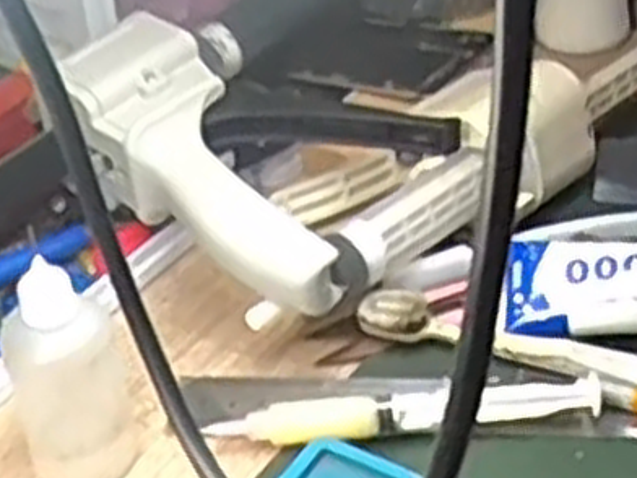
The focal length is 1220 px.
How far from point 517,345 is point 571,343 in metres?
0.019

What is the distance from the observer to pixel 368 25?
24.17 inches

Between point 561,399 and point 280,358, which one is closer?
point 561,399

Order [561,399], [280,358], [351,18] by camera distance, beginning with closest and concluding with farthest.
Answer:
1. [561,399]
2. [280,358]
3. [351,18]

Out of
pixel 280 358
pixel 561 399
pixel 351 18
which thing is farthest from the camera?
pixel 351 18

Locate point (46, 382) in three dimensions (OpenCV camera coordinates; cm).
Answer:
(-8.4, 4.4, 38.0)

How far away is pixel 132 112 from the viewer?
463mm

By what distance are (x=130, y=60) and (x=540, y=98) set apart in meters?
0.165

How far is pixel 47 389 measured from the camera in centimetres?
38.1

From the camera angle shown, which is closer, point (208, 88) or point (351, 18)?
point (208, 88)

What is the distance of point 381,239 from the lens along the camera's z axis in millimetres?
446

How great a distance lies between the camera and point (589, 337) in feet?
1.410

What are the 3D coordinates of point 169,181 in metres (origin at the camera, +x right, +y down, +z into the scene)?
(-0.054, -0.021, 0.446)

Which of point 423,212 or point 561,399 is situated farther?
point 423,212

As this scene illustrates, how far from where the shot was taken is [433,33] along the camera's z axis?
60.6 cm

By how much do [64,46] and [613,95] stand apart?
0.250 meters

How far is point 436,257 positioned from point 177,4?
24.8 cm

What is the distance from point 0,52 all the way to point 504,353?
1.007ft

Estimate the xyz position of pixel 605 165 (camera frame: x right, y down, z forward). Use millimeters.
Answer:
(125, -32, 527)

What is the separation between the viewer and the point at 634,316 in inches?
16.90

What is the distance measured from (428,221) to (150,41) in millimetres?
130

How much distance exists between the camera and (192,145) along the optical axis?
45.3 centimetres

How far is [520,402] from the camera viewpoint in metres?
0.411
